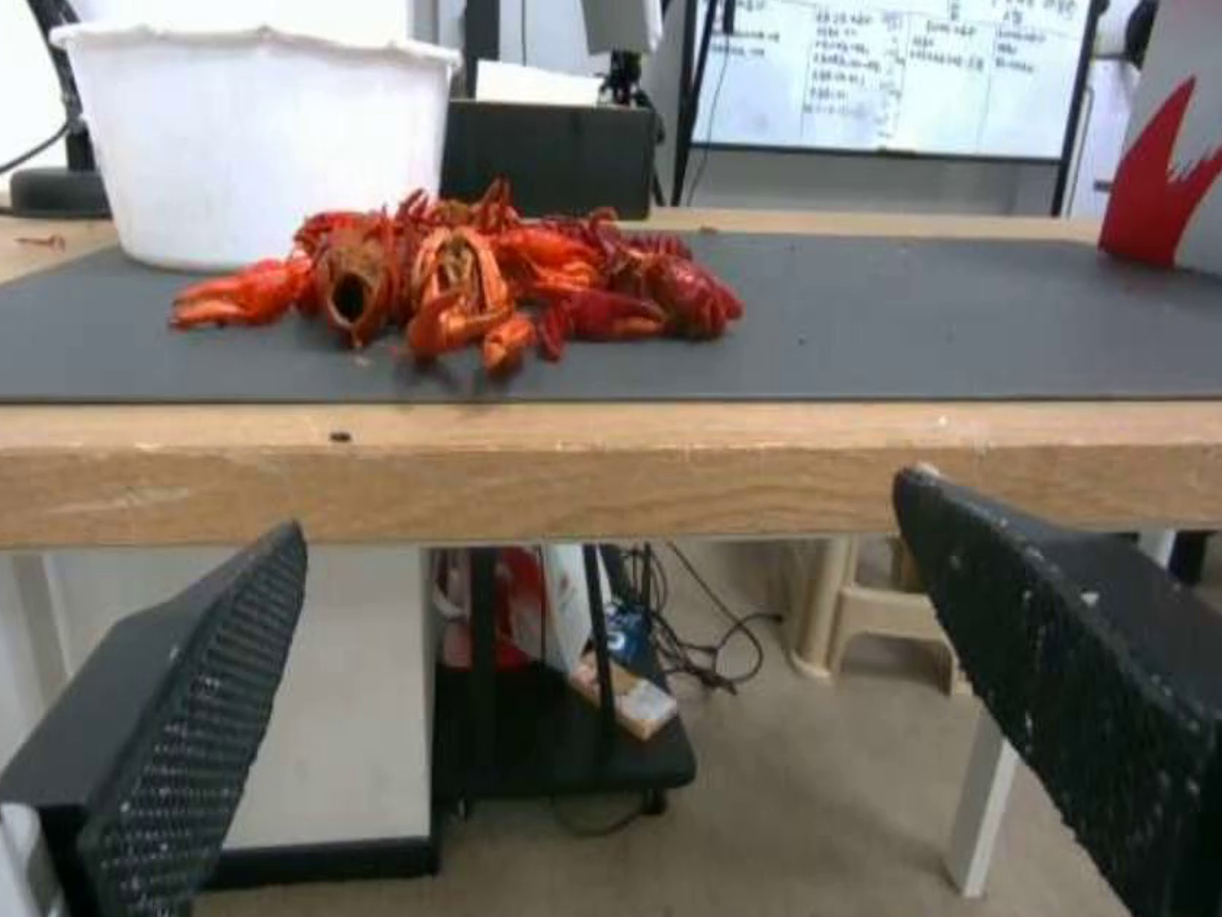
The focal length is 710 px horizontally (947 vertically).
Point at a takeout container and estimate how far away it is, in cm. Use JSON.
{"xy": [229, 133], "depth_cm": 34.6}
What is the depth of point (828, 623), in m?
1.48
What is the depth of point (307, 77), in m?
0.34
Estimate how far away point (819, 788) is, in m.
1.24
